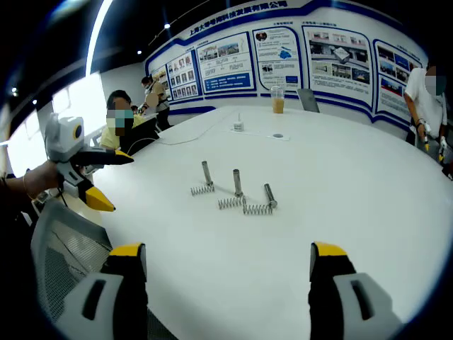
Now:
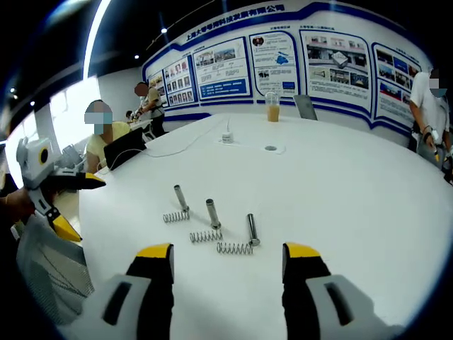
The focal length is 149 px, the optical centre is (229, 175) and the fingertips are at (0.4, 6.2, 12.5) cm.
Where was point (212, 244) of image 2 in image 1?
[237, 208]
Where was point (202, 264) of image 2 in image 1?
[230, 224]
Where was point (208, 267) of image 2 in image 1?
[234, 227]
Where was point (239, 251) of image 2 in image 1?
[261, 211]
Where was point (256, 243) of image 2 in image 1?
[274, 204]
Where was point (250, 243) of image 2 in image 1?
[269, 205]
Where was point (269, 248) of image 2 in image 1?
[285, 212]
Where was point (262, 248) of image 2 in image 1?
[280, 210]
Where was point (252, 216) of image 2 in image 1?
[268, 186]
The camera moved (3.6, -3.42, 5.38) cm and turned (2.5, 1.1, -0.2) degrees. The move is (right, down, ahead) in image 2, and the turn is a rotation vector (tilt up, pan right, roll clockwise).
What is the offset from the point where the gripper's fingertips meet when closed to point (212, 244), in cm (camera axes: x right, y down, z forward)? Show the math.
In image 1: (237, 208)
Lens distortion: too large to triangulate
Depth by eye ≈ 21.3 cm
Right of the camera ≈ -2.5 cm
Down from the camera ≈ 10.7 cm
From the fingertips = (right, down, depth) - fingertips = (-2.5, 10.7, 21.3) - (0.4, 6.2, 12.5) = (-2.9, 4.5, 8.8) cm
If I closed now, would that point be between the fingertips? no
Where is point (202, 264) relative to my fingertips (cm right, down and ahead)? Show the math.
In image 1: (230, 224)
Lens distortion: too large to triangulate
Depth by eye ≈ 18.3 cm
Right of the camera ≈ -3.8 cm
Down from the camera ≈ 12.8 cm
From the fingertips = (right, down, depth) - fingertips = (-3.8, 12.8, 18.3) - (0.4, 6.2, 12.5) = (-4.2, 6.6, 5.8) cm
If I closed now, would that point be between the fingertips? no
